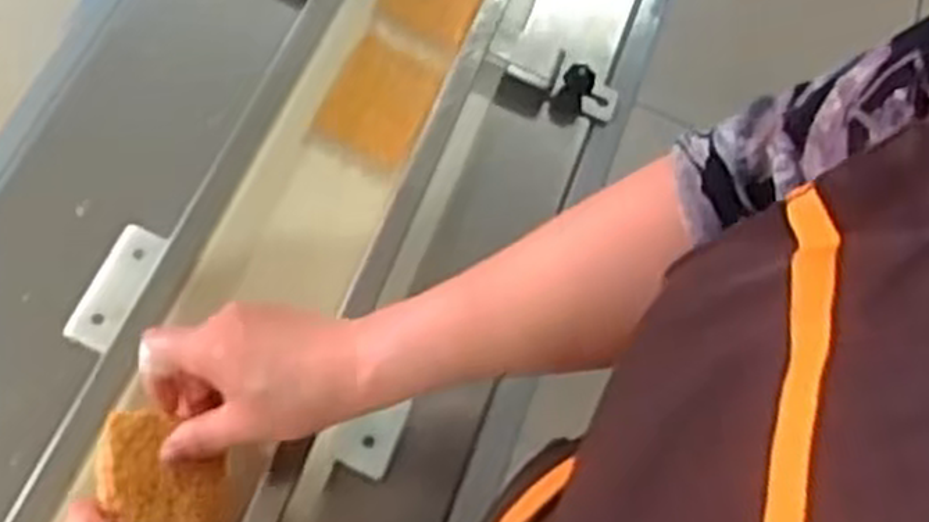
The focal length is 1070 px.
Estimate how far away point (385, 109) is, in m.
0.762
